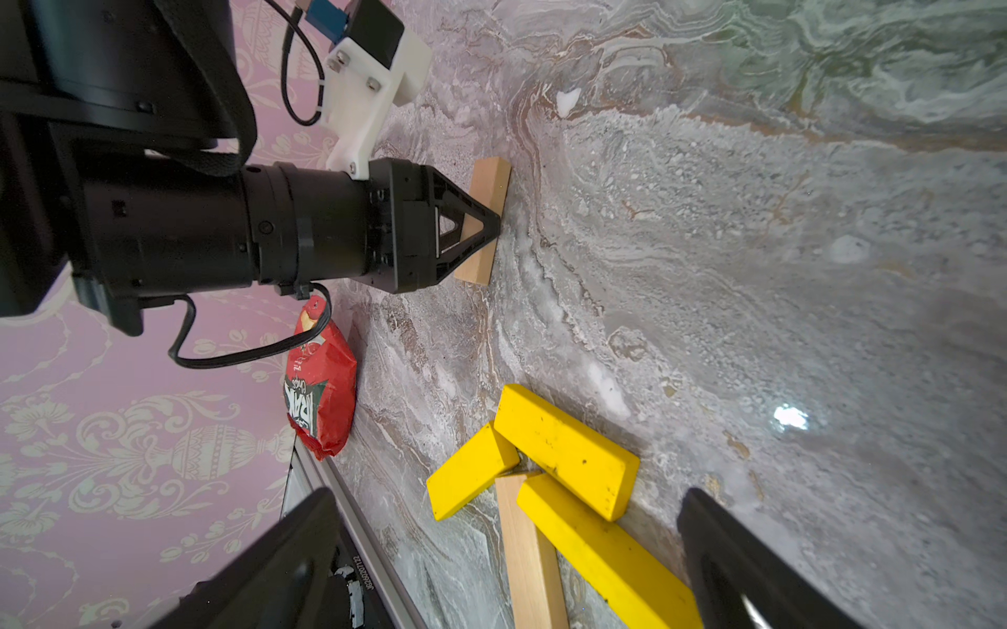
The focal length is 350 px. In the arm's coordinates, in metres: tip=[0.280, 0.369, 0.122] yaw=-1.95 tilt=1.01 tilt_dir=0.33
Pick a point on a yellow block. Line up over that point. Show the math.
Yellow block: pixel (589, 464)
Spot straight below the gripper: (670, 463)
Error right in the image ~ -0.034 m
Error up in the image ~ -0.003 m
Image right, in the arm's axes = (cos(yaw), sin(yaw)) = (cos(-1.95), sin(-1.95)) = (-0.370, -0.929)
Image up, in the arm's axes = (-sin(yaw), cos(yaw)) = (0.929, -0.370)
Move = error right * image right + error up * image up = -0.034 * (-0.370, -0.929) + (-0.003) * (0.929, -0.370) = (0.010, 0.033) m
New position = tip + move = (0.280, 0.369) + (0.010, 0.033) = (0.290, 0.402) m
Length of the move = sqrt(0.010**2 + 0.033**2) = 0.034 m
Lined up already (within 0.02 m)? 0.034 >= 0.02, so no
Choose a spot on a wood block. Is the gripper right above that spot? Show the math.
Wood block: pixel (488, 455)
Spot straight below the gripper: (670, 463)
Error right in the image ~ -0.112 m
Error up in the image ~ -0.007 m, after correcting for the viewing angle (in raw pixels, the point is above the landing spot)
Image right, in the arm's axes = (cos(yaw), sin(yaw)) = (cos(-1.95), sin(-1.95)) = (-0.370, -0.929)
Image up, in the arm's axes = (-sin(yaw), cos(yaw)) = (0.929, -0.370)
Move = error right * image right + error up * image up = -0.112 * (-0.370, -0.929) + (-0.007) * (0.929, -0.370) = (0.035, 0.107) m
New position = tip + move = (0.280, 0.369) + (0.035, 0.107) = (0.315, 0.476) m
Length of the move = sqrt(0.035**2 + 0.107**2) = 0.113 m
Lined up (within 0.02 m)? 0.113 >= 0.02, so no
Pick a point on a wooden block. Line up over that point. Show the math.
Wooden block: pixel (529, 553)
Spot straight below the gripper: (670, 463)
Error right in the image ~ -0.080 m
Error up in the image ~ -0.054 m
Image right, in the arm's axes = (cos(yaw), sin(yaw)) = (cos(-1.95), sin(-1.95)) = (-0.370, -0.929)
Image up, in the arm's axes = (-sin(yaw), cos(yaw)) = (0.929, -0.370)
Move = error right * image right + error up * image up = -0.080 * (-0.370, -0.929) + (-0.054) * (0.929, -0.370) = (-0.021, 0.094) m
New position = tip + move = (0.280, 0.369) + (-0.021, 0.094) = (0.259, 0.463) m
Length of the move = sqrt((-0.021)**2 + 0.094**2) = 0.096 m
Lined up already (within 0.02 m)? 0.096 >= 0.02, so no
